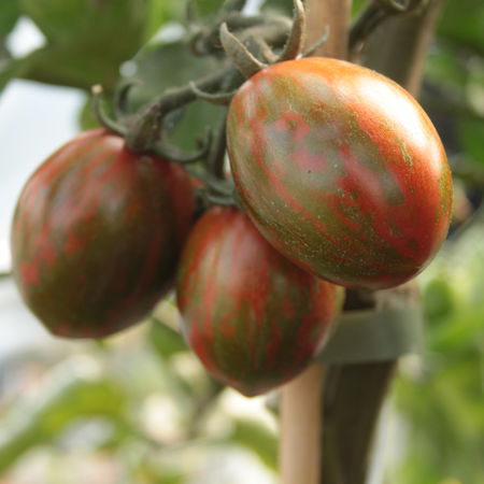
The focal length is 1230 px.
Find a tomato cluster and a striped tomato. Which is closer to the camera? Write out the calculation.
Tomato cluster: pixel (257, 258), depth ≈ 24.6 cm
Striped tomato: pixel (340, 170), depth ≈ 21.1 cm
Depths: 21.1 < 24.6
Answer: striped tomato
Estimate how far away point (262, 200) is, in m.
0.220
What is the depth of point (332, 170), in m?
0.211
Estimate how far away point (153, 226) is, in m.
0.262
